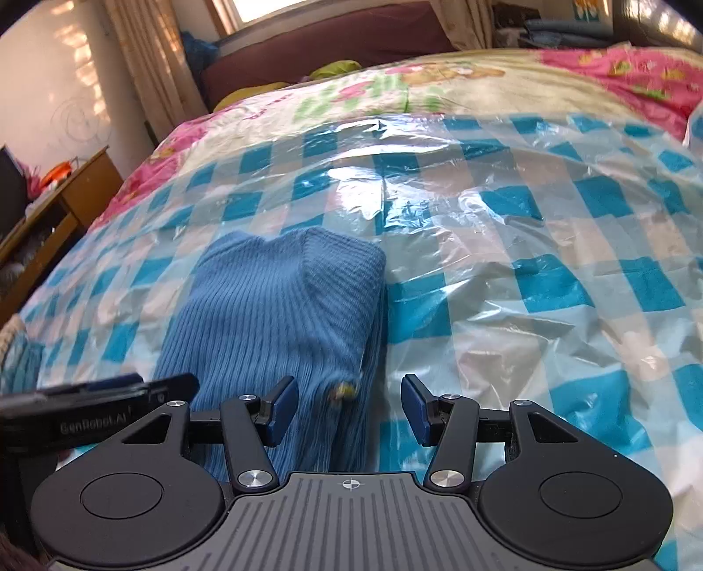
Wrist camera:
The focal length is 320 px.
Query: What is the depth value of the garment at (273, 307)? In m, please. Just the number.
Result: 0.22
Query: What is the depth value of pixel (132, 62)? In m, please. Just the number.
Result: 1.43
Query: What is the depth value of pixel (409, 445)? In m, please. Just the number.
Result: 0.18
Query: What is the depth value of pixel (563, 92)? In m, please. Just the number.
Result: 0.46
